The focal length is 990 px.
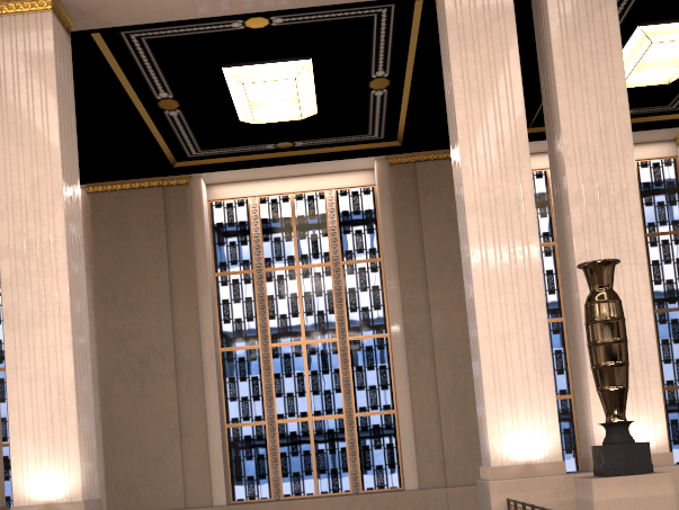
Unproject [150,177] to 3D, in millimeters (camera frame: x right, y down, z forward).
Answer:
(-3238, -1311, 17132)

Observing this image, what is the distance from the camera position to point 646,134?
17419mm

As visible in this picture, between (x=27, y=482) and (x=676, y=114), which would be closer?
(x=27, y=482)

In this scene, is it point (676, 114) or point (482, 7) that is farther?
point (676, 114)

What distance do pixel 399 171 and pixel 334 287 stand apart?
227 cm

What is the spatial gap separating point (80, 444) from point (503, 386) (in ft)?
14.0

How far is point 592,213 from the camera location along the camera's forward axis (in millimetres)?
10096

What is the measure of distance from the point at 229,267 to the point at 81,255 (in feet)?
22.7

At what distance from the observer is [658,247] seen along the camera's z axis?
17.5 metres

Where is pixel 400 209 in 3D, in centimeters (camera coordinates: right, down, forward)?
(103, -74, 1708)

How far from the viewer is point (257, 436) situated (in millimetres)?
16934

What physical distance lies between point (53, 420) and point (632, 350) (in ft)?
19.0

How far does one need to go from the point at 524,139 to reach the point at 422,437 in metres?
7.35

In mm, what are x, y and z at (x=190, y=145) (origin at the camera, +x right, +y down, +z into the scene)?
(-2398, -1738, 16216)

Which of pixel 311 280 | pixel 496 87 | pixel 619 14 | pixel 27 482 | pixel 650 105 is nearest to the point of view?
pixel 27 482

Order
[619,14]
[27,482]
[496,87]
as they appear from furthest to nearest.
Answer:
[619,14], [496,87], [27,482]

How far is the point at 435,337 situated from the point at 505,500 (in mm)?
7382

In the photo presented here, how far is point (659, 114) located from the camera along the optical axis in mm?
16913

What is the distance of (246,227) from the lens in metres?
17.7

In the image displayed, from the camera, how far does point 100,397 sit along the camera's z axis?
16.5m

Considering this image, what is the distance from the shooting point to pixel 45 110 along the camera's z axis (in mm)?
10410

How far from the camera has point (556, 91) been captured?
1037cm

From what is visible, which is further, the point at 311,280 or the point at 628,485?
the point at 311,280
